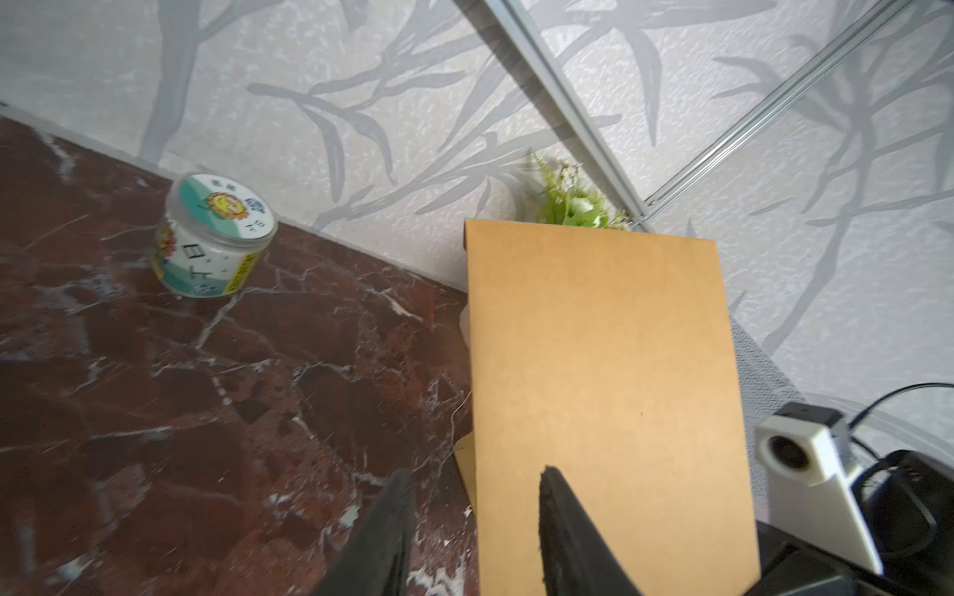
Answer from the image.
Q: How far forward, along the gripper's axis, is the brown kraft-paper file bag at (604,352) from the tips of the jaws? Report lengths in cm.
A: 7.1 centimetres
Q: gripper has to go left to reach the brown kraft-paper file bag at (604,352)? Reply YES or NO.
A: NO
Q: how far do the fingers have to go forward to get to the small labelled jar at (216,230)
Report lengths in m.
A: 0.222 metres
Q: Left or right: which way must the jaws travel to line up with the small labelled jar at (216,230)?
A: Left
